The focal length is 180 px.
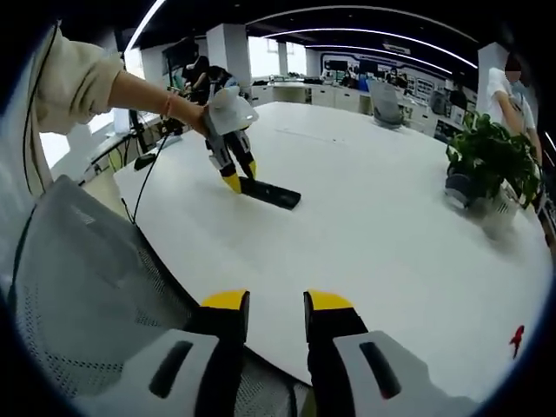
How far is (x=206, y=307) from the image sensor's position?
0.081m

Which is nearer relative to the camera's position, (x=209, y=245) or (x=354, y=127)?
(x=209, y=245)

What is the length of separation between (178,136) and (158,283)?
0.701 meters

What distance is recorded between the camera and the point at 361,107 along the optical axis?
2.159 m

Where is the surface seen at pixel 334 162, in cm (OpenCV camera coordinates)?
(15.1, -12.0, 45.3)

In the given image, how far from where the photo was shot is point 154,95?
0.213m

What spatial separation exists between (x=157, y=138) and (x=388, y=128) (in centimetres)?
265.0

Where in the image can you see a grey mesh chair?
(87, 287)

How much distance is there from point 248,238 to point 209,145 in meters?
0.176

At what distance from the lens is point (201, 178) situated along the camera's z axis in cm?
43.7

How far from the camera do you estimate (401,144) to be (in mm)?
567

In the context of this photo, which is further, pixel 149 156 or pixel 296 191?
pixel 149 156

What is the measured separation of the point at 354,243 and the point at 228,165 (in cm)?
26.1

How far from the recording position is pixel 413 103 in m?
1.651

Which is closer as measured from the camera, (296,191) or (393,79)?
(296,191)

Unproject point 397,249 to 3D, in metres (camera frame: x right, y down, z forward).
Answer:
(0.197, 0.067, 0.245)

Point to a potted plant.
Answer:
[486, 166]

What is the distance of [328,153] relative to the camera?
0.495 metres

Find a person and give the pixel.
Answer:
(499, 86)

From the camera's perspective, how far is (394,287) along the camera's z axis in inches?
7.87
